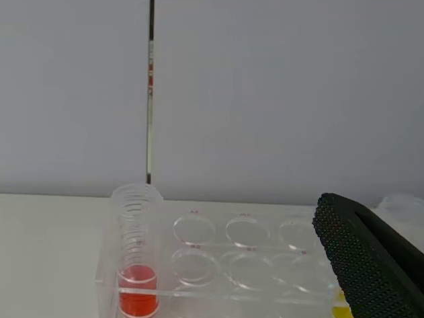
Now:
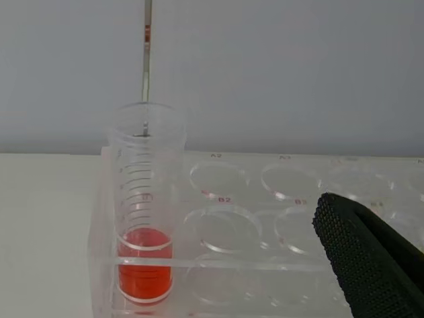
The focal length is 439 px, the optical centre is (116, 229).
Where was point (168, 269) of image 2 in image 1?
[154, 297]
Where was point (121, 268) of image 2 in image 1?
[120, 294]
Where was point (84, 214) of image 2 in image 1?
[95, 249]
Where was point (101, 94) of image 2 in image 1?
[112, 154]
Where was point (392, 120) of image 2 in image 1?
[344, 179]
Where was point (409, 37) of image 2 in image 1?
[351, 120]
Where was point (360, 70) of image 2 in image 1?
[315, 141]
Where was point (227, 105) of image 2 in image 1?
[211, 165]
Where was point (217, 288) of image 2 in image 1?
[192, 310]
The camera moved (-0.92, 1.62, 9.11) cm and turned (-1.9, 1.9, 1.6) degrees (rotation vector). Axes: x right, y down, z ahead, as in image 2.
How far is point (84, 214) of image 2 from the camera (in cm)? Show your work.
Same point in image 1: (95, 249)
Lens distortion: small
Corrected for the turn = (95, 249) rotated by (1.9, -1.9, -1.6) degrees = (81, 235)
Shift in y = 235 - 214 = 21 px
Pixels from centre = 235 - 229 = 6 px
Depth = (focal length * move down - pixels from centre * move ahead) / shift = (439 * 1.62 - 6 * 9.11) / 21 = (711.18 - 54.66) / 21 = 656.52 / 21 = 31.3 cm
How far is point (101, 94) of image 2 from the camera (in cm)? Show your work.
Same point in image 1: (112, 154)
Lens distortion: small
Corrected for the turn = (112, 154) rotated by (1.9, -1.9, -1.6) degrees = (95, 139)
Shift in y = 139 - 94 = 45 px
Pixels from centre = 139 - 229 = -90 px
Depth = (focal length * move down - pixels from centre * move ahead) / shift = (439 * 1.62 - (-90) * 9.11) / 45 = (711.18 - (-819.9)) / 45 = 1531.08 / 45 = 34.0 cm
